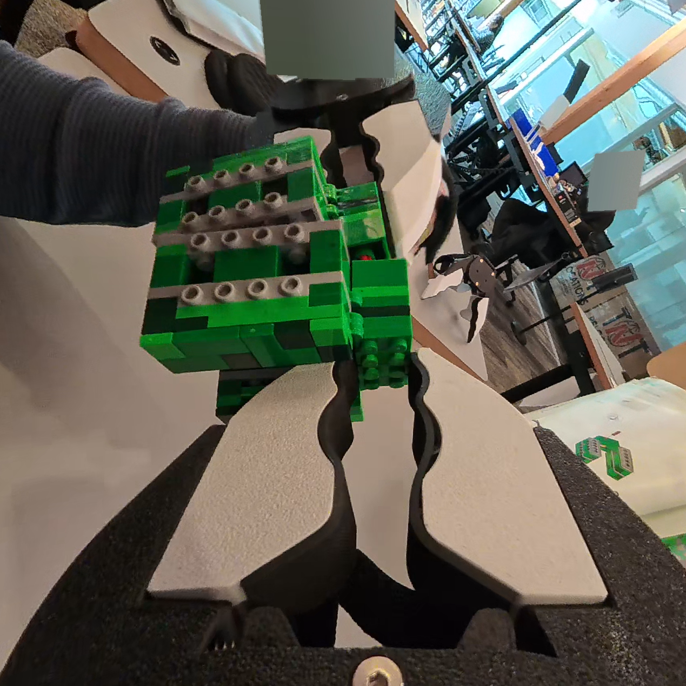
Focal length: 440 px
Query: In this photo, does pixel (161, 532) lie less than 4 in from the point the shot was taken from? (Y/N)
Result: Y
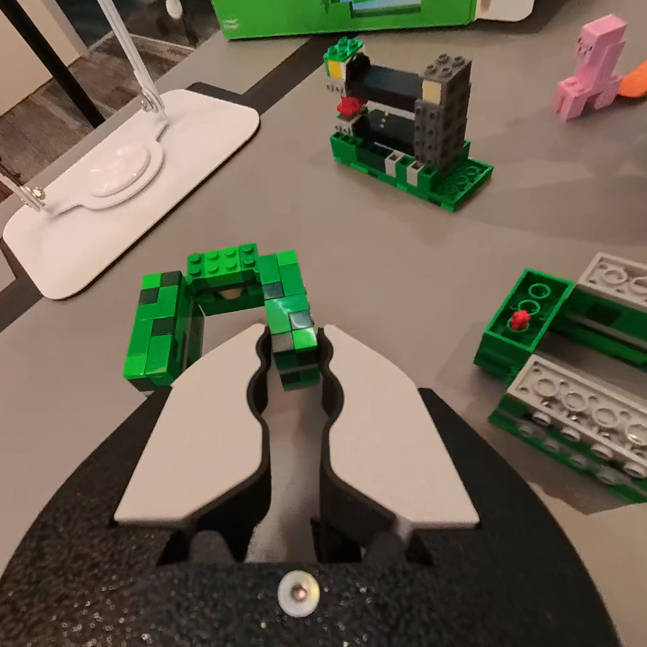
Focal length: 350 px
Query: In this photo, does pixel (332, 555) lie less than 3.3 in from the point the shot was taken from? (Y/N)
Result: N
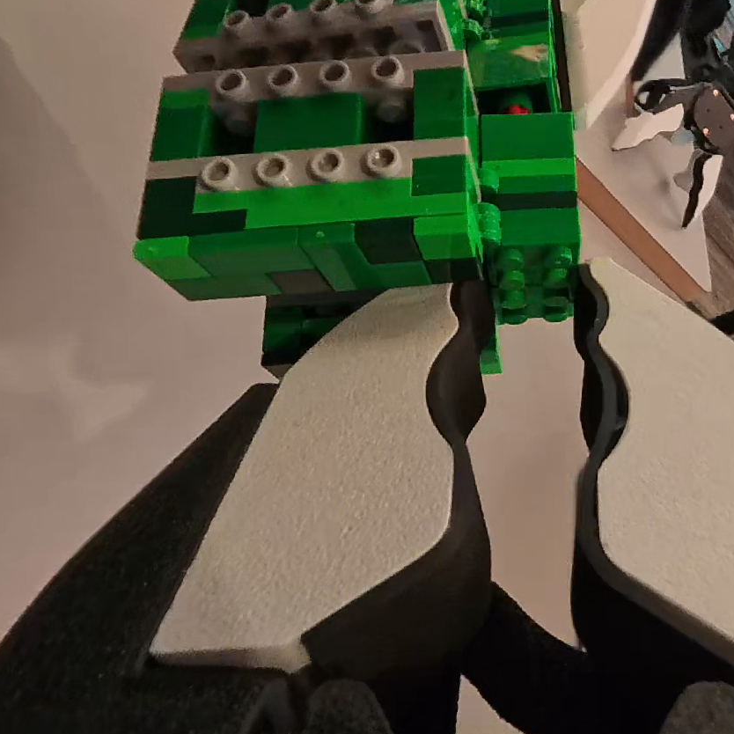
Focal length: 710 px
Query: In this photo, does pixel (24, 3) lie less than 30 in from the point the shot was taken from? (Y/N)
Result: Y
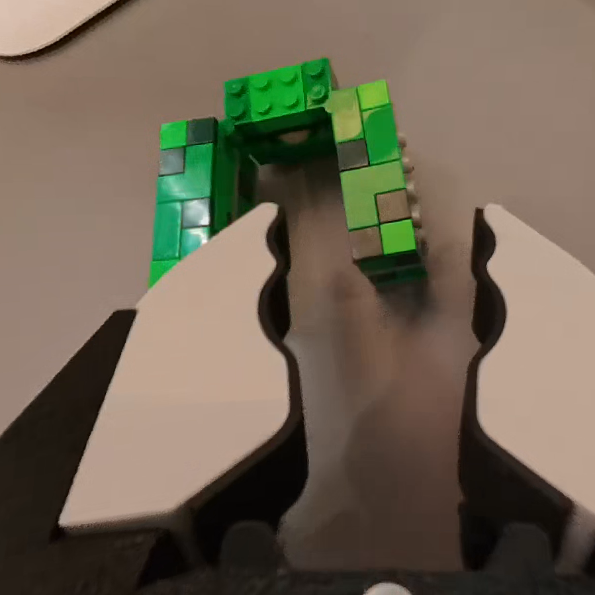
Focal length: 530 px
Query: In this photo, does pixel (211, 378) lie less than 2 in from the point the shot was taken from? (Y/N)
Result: N
